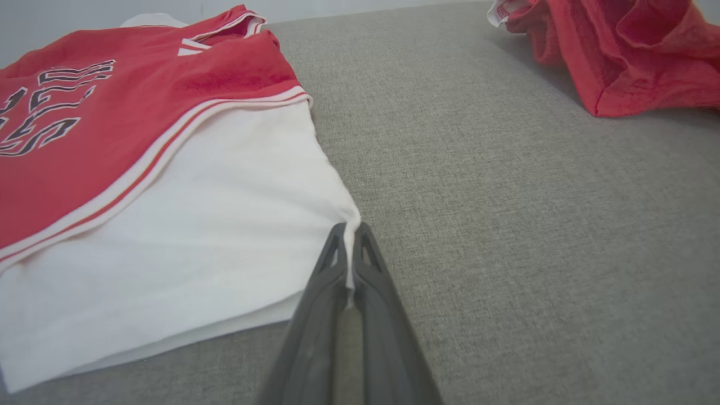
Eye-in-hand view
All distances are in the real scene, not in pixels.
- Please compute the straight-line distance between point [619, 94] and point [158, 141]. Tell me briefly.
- The estimated distance from point [158, 141] to point [619, 94] is 0.263 m.
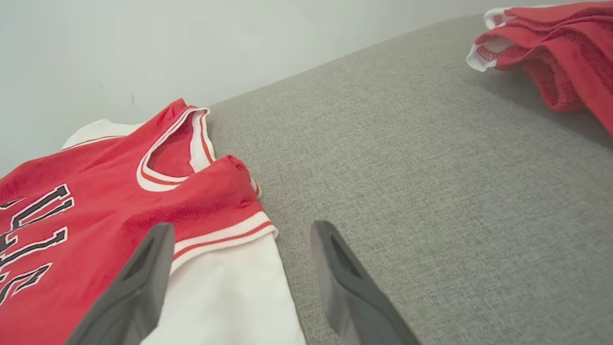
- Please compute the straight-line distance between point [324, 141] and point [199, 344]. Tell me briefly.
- The estimated distance from point [199, 344] to point [324, 141] is 0.162 m.
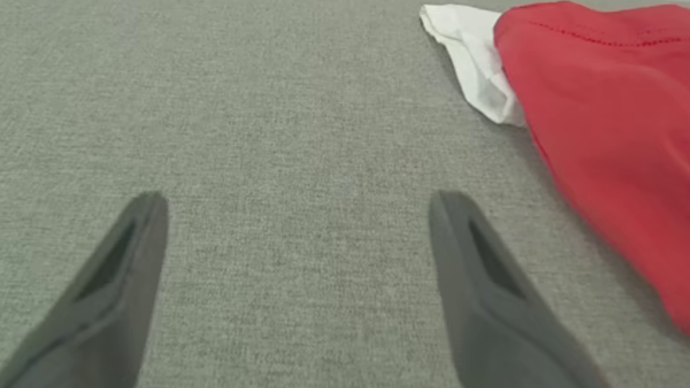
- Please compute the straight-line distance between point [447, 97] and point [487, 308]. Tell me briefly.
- The estimated distance from point [487, 308] to point [447, 97] is 0.216 m.
